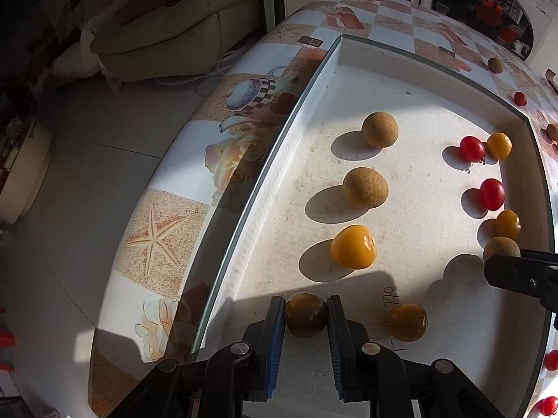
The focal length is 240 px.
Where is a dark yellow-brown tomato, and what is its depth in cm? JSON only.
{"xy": [306, 315], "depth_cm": 11.3}
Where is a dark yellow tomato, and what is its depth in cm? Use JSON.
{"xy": [408, 322], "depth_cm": 11.3}
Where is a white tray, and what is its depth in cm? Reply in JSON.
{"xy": [382, 53], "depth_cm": 16.6}
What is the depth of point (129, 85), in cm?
99.9
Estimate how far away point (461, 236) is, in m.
0.14
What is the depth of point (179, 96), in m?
0.94
